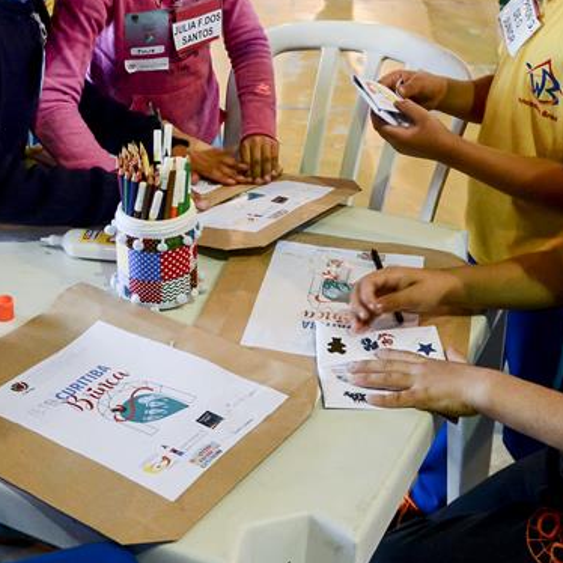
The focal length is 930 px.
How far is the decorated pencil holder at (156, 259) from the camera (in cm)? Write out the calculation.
Edges: (156, 220), (156, 309)
Physical size ≈ 11.1 cm
Apparent size = 309 - 220 = 89 px
Distance from the camera = focal length · physical size / apparent size = 930 · 11.1 / 89 = 116.0 cm
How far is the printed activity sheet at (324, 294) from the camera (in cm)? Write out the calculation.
Edges: (273, 250), (422, 266)
Physical size ≈ 19.6 cm
Apparent size = √((422 - 273)² + (266 - 250)²) = 150 px
Distance from the camera = focal length · physical size / apparent size = 930 · 19.6 / 150 = 121.5 cm
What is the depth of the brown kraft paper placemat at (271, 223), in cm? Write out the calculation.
Edges: (202, 248), (349, 180)
Physical size ≈ 23.8 cm
Apparent size = √((349 - 202)² + (248 - 180)²) = 162 px
Distance from the camera = focal length · physical size / apparent size = 930 · 23.8 / 162 = 136.6 cm
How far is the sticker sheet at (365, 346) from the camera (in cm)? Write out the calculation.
Edges: (315, 353), (446, 358)
Physical size ≈ 15.7 cm
Apparent size = √((446 - 315)² + (358 - 353)²) = 131 px
Distance from the camera = focal length · physical size / apparent size = 930 · 15.7 / 131 = 111.5 cm
